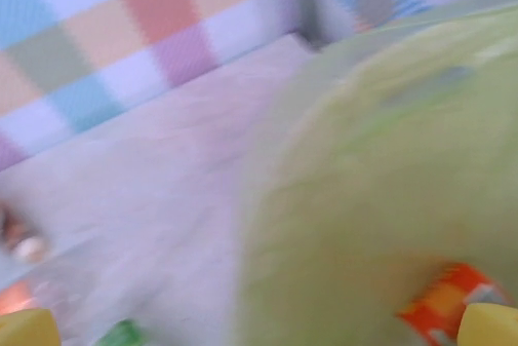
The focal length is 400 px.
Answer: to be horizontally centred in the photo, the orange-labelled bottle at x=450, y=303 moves left.
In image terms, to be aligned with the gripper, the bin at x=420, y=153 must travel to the left.
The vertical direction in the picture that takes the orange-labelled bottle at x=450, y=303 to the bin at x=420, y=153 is up.
